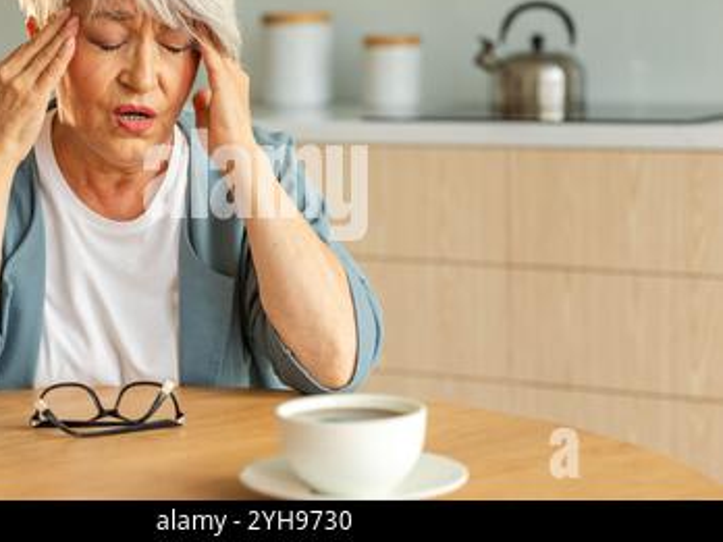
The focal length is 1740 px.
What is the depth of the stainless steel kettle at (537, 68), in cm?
352.9
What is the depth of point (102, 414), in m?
1.762
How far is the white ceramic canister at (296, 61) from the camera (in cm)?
393.6
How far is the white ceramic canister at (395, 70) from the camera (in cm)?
382.4
